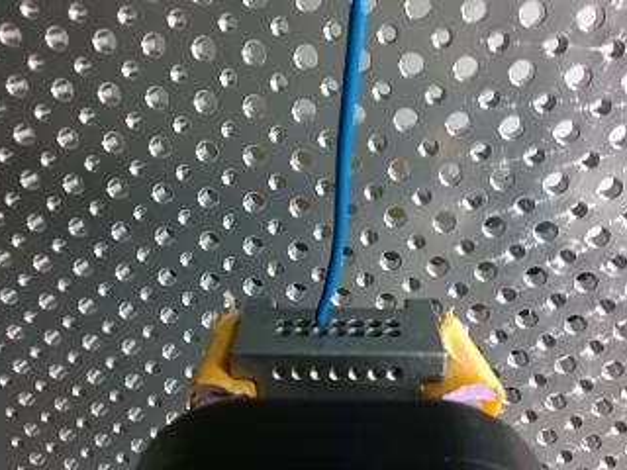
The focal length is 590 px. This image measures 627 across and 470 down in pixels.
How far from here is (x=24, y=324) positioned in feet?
0.964

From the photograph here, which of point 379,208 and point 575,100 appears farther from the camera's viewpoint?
point 379,208

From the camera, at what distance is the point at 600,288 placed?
24.1 centimetres

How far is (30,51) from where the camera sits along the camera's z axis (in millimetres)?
243

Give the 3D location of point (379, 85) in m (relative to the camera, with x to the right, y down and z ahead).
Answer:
(0.025, -0.058, 0.229)

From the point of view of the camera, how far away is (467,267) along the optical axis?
0.809 ft

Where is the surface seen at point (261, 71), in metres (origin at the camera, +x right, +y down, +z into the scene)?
(-0.020, -0.063, 0.231)

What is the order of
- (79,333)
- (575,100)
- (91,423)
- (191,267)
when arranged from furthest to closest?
(91,423), (79,333), (191,267), (575,100)

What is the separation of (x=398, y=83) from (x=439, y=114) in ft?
0.065

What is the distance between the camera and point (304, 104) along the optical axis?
23.4 centimetres

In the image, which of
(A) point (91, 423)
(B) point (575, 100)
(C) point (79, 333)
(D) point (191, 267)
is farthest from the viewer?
(A) point (91, 423)

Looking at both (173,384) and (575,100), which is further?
(173,384)

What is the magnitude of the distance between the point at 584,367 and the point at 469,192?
9.6cm

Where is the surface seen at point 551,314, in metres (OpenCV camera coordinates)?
(0.102, 0.034, 0.249)

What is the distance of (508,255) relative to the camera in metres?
0.243

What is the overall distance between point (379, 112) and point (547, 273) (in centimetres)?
9.7

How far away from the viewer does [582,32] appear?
20.9 cm

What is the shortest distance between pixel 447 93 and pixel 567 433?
6.56 inches

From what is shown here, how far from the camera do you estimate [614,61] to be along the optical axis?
0.690 feet

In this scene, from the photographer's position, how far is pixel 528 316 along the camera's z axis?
0.254 m

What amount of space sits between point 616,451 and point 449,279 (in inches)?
4.61

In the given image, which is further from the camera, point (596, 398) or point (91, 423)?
point (91, 423)

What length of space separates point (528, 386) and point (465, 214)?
8.8 cm
